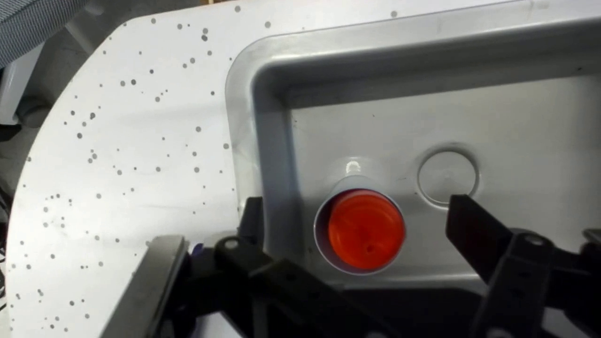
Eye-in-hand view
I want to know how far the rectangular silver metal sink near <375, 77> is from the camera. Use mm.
In this image, the depth of the rectangular silver metal sink near <375, 77> is roughly 226 mm.
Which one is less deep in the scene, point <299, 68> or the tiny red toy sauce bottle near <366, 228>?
Out of point <299, 68> and the tiny red toy sauce bottle near <366, 228>, closest to the camera is the tiny red toy sauce bottle near <366, 228>.
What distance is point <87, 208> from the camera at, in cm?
Point <87, 208> lies at roughly 20.9 cm from the camera.
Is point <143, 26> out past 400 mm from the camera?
No.
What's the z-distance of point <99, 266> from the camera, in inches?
In this image, the depth of point <99, 266> is roughly 8.4 in.
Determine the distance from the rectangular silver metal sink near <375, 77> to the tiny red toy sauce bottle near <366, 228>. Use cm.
Measured in 3D, the distance from the rectangular silver metal sink near <375, 77> to the tiny red toy sauce bottle near <366, 228> is 11.4 cm.
